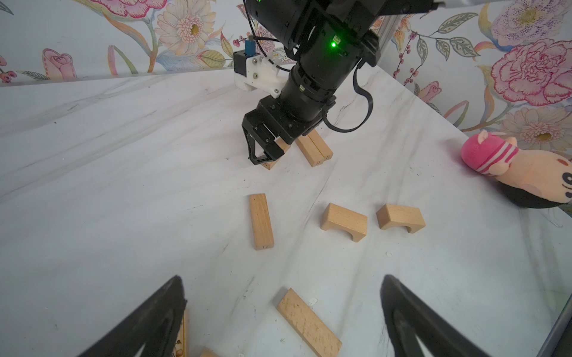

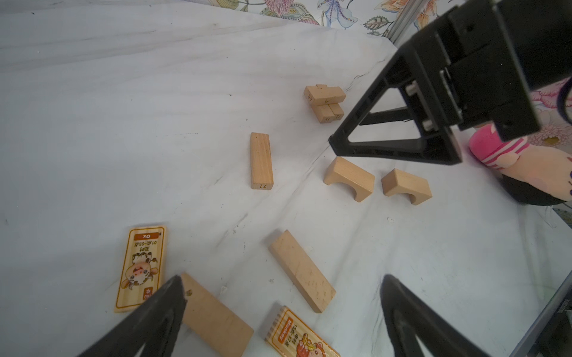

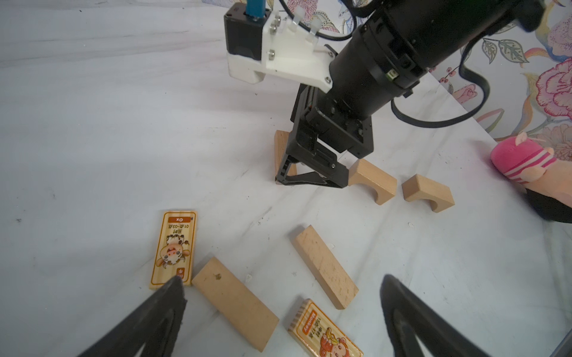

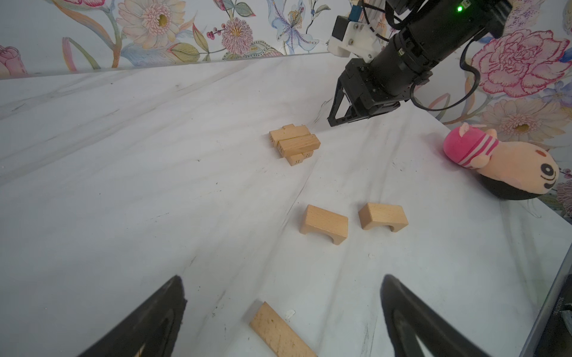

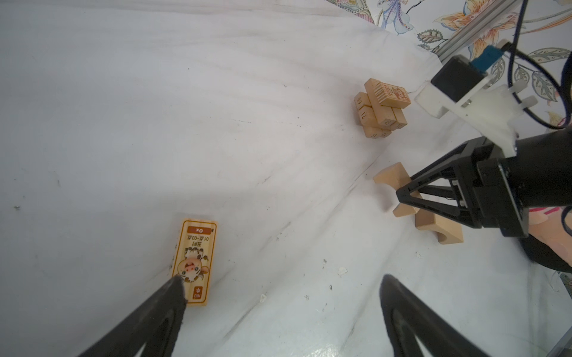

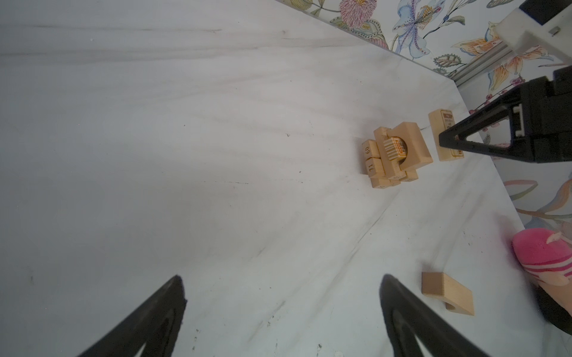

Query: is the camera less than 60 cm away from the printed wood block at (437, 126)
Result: yep
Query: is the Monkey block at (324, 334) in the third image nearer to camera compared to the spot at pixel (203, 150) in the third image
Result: yep
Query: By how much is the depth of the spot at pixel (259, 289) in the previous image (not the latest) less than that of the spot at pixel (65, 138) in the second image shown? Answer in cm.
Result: 2.9 cm
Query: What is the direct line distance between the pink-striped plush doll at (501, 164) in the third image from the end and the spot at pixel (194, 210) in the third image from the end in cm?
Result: 54.4 cm
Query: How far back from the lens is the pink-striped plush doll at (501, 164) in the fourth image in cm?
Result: 37.5 cm
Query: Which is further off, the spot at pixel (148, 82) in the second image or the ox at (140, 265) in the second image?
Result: the spot at pixel (148, 82) in the second image
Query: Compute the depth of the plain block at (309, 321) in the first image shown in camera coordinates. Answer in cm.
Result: 22.4 cm
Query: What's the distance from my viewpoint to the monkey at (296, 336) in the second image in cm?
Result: 17.0 cm
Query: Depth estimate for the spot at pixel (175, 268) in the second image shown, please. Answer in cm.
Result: 18.2 cm
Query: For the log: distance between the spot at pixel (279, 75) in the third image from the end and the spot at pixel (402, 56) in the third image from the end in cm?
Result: 35.4 cm
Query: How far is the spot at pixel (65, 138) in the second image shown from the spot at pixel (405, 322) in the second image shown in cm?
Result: 32.0 cm
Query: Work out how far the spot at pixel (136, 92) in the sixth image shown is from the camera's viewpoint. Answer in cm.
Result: 21.8 cm
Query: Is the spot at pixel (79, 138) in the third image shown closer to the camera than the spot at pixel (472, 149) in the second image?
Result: yep
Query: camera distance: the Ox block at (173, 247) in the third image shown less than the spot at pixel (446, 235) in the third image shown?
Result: yep
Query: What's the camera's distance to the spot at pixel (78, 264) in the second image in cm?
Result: 16.4 cm
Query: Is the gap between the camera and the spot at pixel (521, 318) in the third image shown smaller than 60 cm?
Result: yep
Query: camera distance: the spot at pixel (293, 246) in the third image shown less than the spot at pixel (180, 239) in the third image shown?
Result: nope
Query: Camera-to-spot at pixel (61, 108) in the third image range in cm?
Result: 21.9 cm
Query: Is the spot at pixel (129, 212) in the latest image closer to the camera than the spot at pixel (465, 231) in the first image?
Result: yep
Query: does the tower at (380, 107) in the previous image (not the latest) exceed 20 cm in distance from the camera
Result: yep
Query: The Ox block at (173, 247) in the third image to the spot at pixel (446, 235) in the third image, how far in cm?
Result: 35.3 cm
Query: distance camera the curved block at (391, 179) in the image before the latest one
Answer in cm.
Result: 25.8 cm
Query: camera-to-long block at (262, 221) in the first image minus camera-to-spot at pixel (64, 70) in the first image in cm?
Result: -13.8 cm
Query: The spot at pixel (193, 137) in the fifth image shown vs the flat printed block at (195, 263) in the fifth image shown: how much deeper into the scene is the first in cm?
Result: 5.3 cm
